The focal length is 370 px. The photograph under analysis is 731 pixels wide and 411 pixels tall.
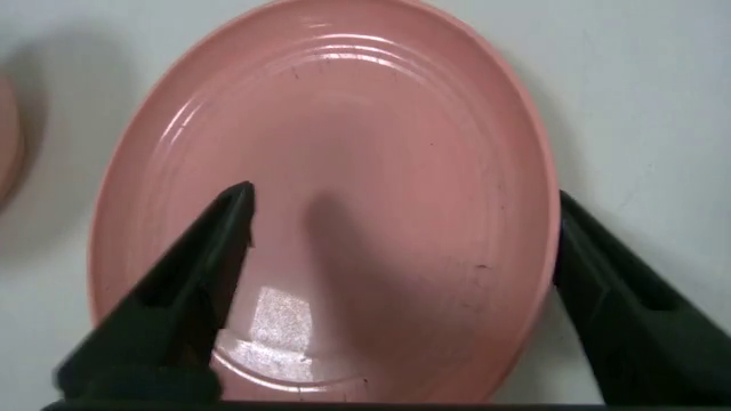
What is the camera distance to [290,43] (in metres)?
0.167

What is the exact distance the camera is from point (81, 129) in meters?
0.201

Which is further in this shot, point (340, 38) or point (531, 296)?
point (340, 38)

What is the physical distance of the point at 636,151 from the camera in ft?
0.418

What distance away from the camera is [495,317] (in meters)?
0.122

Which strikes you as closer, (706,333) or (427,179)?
(706,333)

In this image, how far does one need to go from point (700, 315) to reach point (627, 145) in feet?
0.245

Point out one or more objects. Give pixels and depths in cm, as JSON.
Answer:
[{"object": "plate", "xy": [331, 195], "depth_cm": 15.3}]

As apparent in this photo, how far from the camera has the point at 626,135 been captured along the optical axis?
13.0cm

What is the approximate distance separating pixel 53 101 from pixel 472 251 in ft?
0.800

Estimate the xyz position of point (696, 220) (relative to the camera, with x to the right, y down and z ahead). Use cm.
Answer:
(10.5, 0.6, 11.6)

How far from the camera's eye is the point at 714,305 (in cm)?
11.0

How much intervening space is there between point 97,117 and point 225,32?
0.308 feet

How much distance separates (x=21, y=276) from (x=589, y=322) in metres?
0.244

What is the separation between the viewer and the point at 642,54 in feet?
0.444

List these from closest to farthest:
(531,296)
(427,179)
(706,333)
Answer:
(706,333)
(531,296)
(427,179)

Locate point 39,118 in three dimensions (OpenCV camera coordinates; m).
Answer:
(-0.185, -0.049, 0.214)

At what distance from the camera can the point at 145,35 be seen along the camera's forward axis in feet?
0.681
